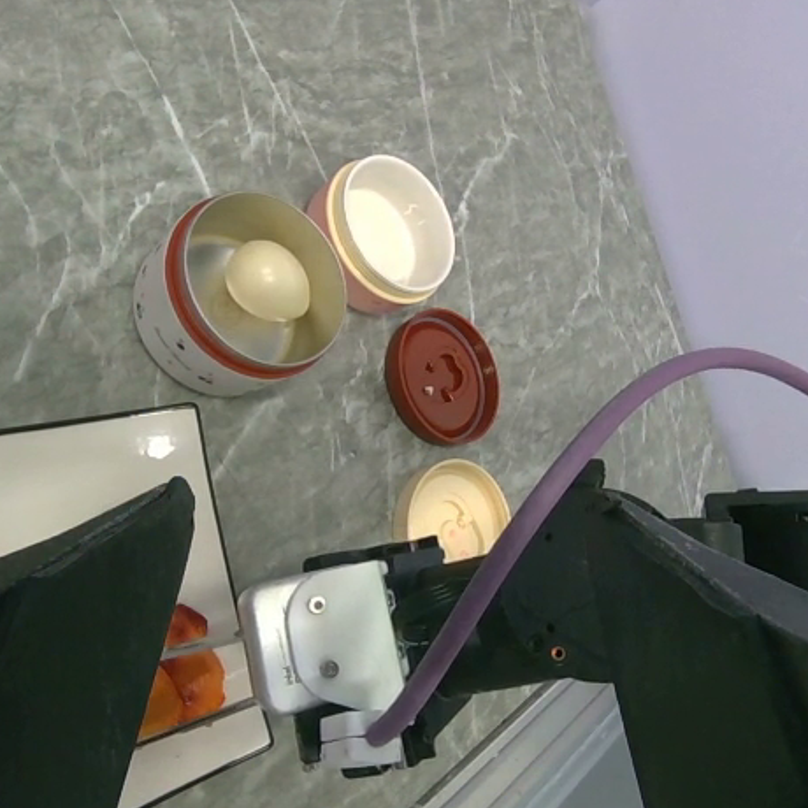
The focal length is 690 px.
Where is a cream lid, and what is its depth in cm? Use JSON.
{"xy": [454, 508], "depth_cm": 57.2}
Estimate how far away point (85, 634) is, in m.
0.103
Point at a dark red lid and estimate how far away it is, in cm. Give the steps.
Pixel: (443, 373)
Opposite edges: (411, 318), (472, 440)
Size in the image = sqrt((472 - 411)**2 + (440 - 318)**2) = 136 px
Actual size ~ 11.7 cm
Distance from the camera = focal length * actual size / size in the image = 690 * 11.7 / 136 = 59.4 cm
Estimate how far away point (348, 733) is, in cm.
20.5
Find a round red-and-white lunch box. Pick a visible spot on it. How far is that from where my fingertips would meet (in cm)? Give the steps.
Where the fingertips would meet: at (386, 502), depth ~ 14.9 cm
Round red-and-white lunch box: at (176, 329), depth ~ 38.7 cm
Forward = object depth - fingertip depth = 38.7 - 14.9 = 23.8 cm
Right of the fingertips ~ -12.8 cm
Down from the fingertips ~ -6.9 cm
Total distance = sqrt(forward**2 + right**2 + down**2) = sqrt(23.8**2 + (-12.8)**2 + (-6.9)**2) = 27.9 cm
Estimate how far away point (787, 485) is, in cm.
93.6
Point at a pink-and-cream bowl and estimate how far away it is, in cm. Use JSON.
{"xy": [390, 232], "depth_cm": 57.1}
